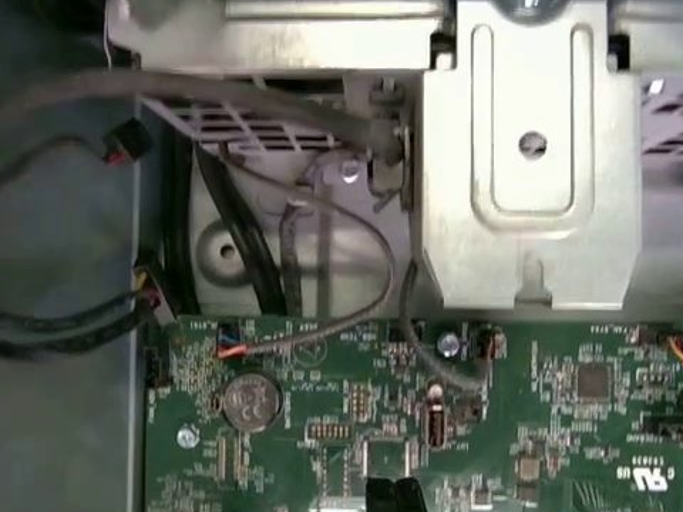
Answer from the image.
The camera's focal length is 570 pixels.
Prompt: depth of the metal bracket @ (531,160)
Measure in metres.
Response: About 0.122 metres.

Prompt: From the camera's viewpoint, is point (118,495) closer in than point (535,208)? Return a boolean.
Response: False

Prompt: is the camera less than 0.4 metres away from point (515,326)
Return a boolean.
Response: True

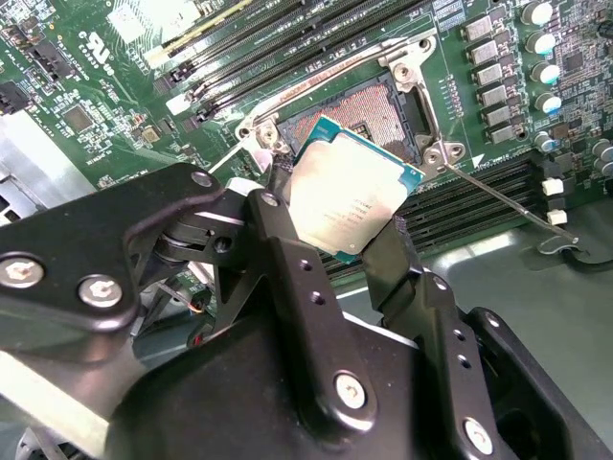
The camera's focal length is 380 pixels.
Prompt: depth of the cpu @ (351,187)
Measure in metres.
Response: About 0.146 metres.

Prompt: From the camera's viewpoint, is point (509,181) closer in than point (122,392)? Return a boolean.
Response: False

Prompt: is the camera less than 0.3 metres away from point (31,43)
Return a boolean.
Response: True

